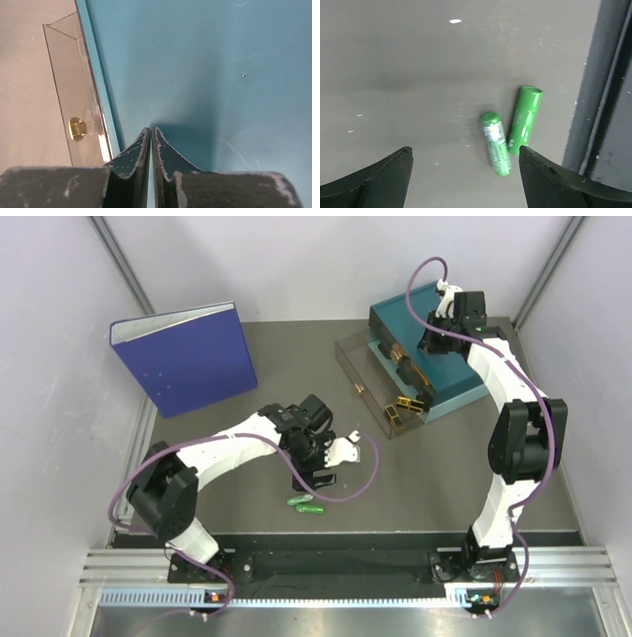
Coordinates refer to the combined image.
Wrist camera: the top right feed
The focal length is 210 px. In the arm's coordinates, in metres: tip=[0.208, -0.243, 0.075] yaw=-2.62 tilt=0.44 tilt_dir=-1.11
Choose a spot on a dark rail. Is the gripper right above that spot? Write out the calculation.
Dark rail: pixel (597, 103)
Spot straight below the gripper: (463, 117)
Error right in the picture ~ 0.142 m
Error up in the picture ~ 0.006 m
Picture right, in the arm's axes = (cos(yaw), sin(yaw)) = (cos(-2.62), sin(-2.62)) = (-0.867, -0.498)
Picture up, in the arm's axes = (-sin(yaw), cos(yaw)) = (0.498, -0.867)
Move = error right * picture right + error up * picture up = 0.142 * (-0.867, -0.498) + 0.006 * (0.498, -0.867) = (-0.120, -0.076) m
Goal = tip + move = (0.208, -0.243) + (-0.120, -0.076) = (0.088, -0.319) m
Distance to move = sqrt((-0.120)**2 + (-0.076)**2) = 0.142 m
Lined up (within 0.02 m)? 0.142 >= 0.02, so no
